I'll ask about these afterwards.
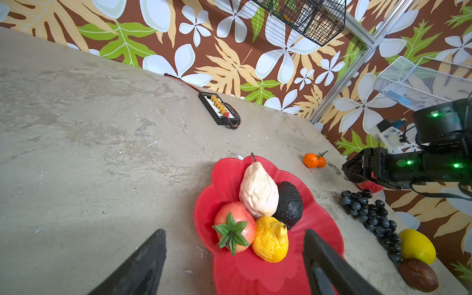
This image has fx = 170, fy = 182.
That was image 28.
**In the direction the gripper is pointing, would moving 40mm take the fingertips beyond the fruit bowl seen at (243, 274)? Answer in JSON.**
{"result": false}

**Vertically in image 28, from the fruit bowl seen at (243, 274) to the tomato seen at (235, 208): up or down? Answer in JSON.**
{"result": "up"}

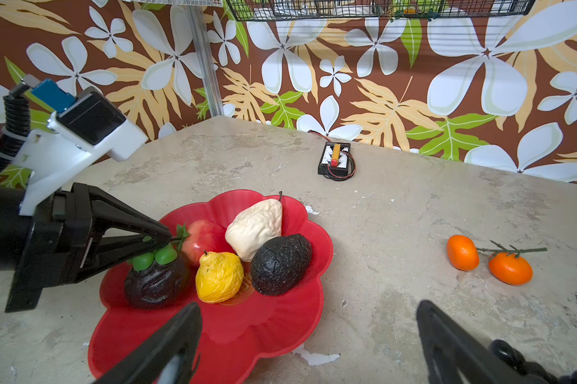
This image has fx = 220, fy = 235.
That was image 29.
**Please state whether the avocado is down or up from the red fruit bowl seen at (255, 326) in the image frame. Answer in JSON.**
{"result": "up"}

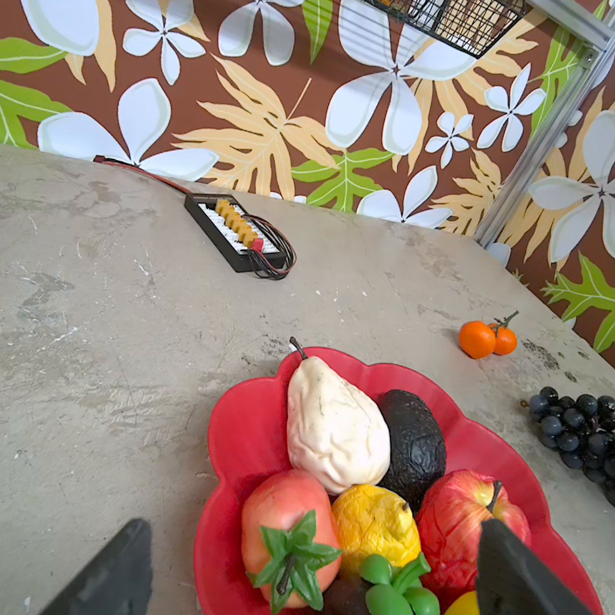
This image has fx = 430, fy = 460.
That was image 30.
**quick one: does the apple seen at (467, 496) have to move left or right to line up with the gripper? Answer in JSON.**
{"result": "left"}

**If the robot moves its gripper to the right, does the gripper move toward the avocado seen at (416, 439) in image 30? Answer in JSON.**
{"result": true}

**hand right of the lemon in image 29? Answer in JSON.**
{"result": true}

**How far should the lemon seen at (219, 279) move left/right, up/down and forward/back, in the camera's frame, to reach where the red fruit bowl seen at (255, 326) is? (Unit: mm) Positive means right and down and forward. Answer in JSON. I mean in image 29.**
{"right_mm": 40, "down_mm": 49, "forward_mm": 1}

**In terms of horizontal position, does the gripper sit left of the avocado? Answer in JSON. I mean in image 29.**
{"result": false}

